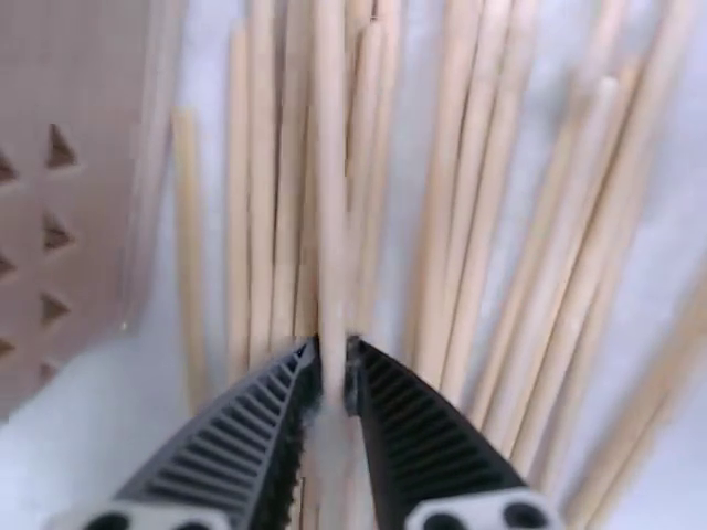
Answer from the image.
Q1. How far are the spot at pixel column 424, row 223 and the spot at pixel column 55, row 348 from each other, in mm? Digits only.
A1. 89

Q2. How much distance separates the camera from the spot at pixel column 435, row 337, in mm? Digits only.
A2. 133

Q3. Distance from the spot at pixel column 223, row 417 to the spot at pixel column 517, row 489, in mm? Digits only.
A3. 56

